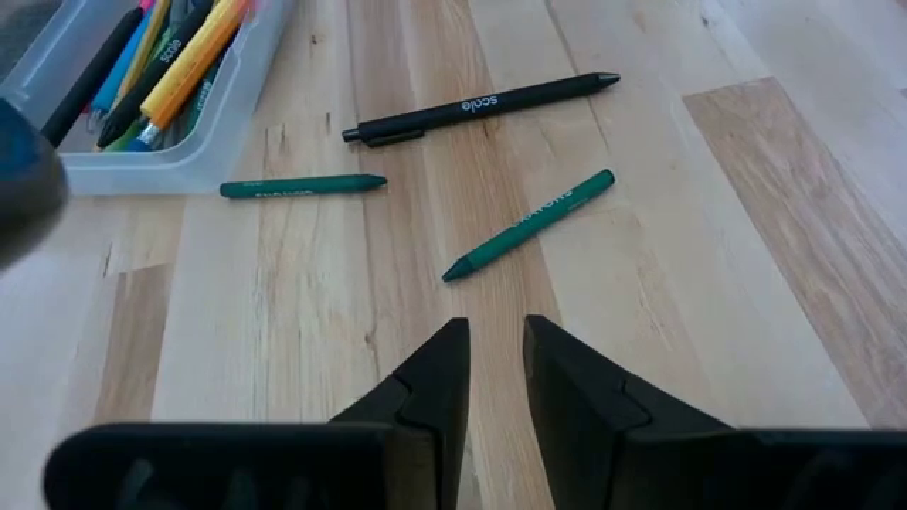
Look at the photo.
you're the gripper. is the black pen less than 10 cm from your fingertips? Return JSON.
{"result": false}
